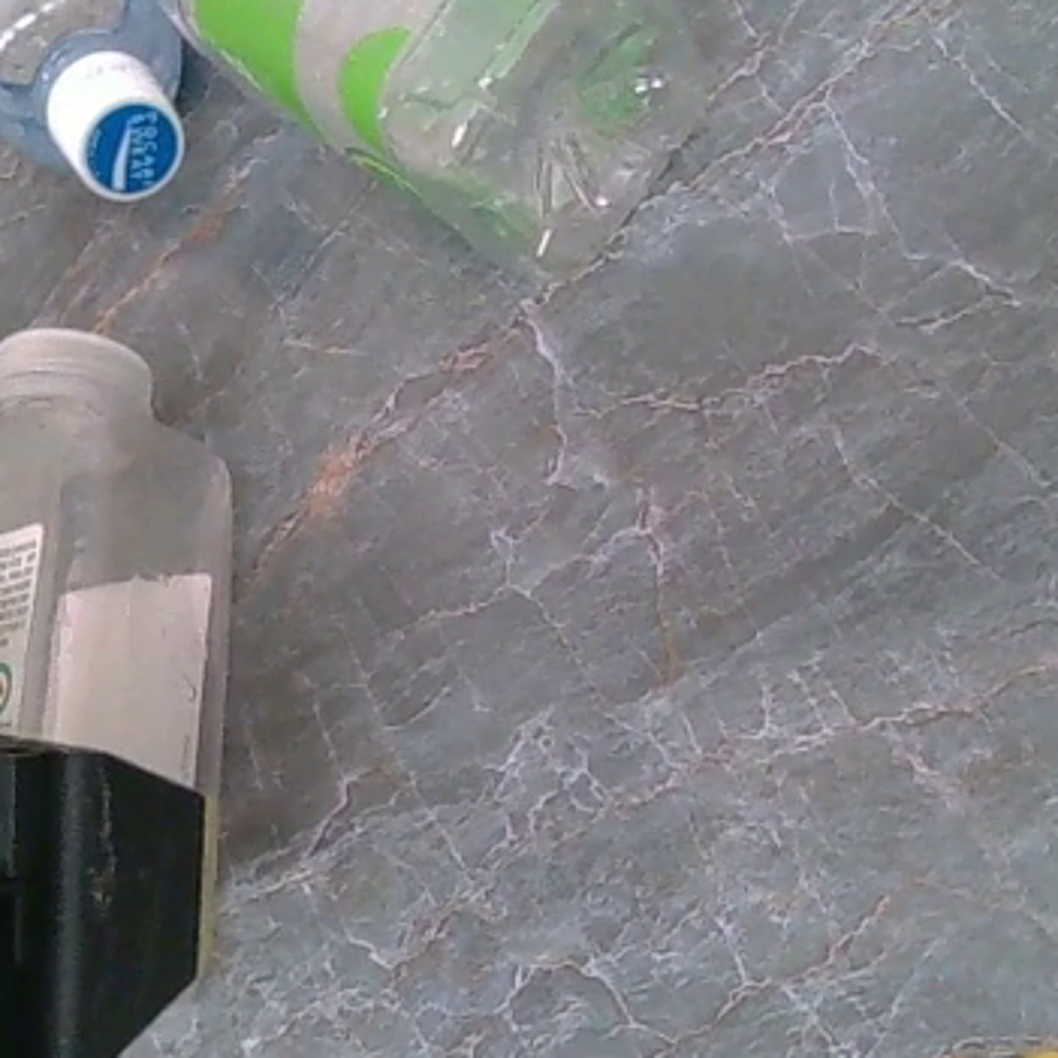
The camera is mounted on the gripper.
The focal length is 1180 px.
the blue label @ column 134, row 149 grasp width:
2.4 cm
